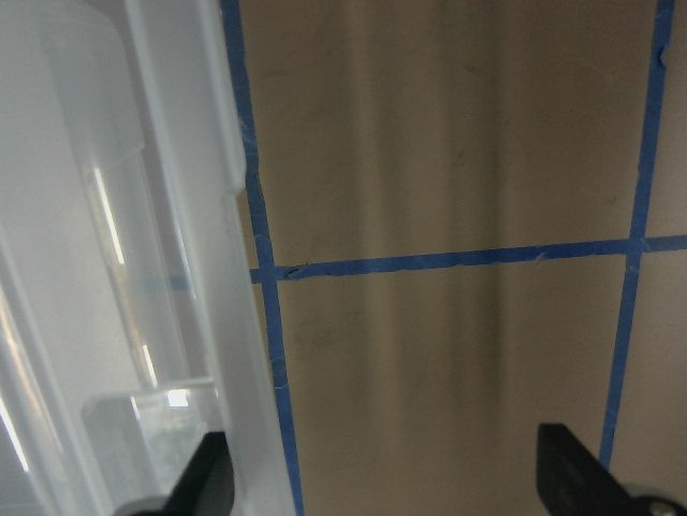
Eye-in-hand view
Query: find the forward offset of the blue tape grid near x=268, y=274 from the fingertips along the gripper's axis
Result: 16.4 cm.
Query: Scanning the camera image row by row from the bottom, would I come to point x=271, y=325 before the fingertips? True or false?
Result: False.
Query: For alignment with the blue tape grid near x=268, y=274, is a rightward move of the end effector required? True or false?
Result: false
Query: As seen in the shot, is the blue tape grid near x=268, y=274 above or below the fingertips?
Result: Above.
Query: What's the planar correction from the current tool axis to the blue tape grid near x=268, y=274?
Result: Left 6.2 cm and up 2.9 cm.
